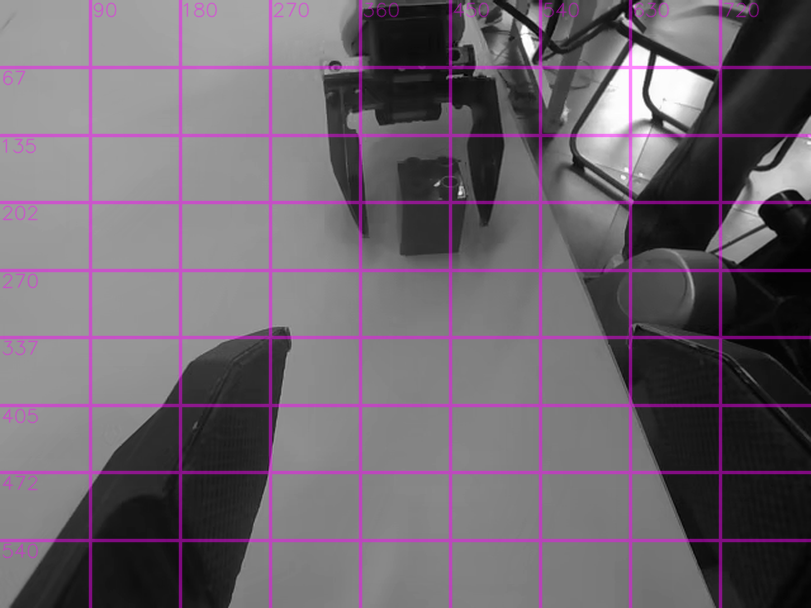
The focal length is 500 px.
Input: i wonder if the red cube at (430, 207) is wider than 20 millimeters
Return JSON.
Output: {"result": true}
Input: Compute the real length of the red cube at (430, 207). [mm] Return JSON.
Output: {"result_mm": 47}
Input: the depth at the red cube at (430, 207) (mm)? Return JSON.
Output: {"result_mm": 237}
